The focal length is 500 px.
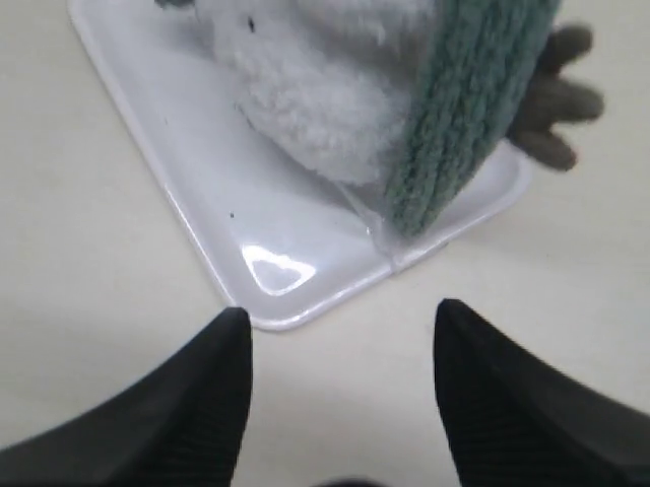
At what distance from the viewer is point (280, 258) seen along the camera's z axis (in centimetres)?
28.8

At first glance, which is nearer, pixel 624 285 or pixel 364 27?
pixel 364 27

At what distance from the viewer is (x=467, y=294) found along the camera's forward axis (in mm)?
287

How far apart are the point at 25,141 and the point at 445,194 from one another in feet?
0.81

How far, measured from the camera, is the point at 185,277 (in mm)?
283

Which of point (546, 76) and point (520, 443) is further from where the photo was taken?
point (546, 76)

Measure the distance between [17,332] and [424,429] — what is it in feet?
0.73

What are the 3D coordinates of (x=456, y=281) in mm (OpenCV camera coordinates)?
(76, 34, 289)

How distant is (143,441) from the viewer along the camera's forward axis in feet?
0.20

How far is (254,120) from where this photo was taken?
0.796 ft

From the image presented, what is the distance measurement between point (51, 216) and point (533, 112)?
0.847 feet

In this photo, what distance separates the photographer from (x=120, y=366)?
0.27 metres

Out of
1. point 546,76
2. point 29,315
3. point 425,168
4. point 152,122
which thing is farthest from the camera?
point 152,122

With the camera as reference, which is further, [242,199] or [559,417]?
[242,199]

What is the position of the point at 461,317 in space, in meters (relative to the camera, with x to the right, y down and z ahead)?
(0.029, 0.020, 0.106)

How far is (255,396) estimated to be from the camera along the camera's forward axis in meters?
0.27

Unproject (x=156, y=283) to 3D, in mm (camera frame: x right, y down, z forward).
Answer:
(-93, 34, 281)

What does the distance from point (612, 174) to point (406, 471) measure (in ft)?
0.70

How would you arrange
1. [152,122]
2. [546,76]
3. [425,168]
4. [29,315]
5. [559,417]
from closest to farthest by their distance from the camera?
[559,417], [546,76], [425,168], [29,315], [152,122]

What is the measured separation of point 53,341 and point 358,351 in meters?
0.16

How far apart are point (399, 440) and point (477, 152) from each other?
16.1cm

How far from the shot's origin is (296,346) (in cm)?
27.5

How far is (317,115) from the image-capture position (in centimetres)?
21.6
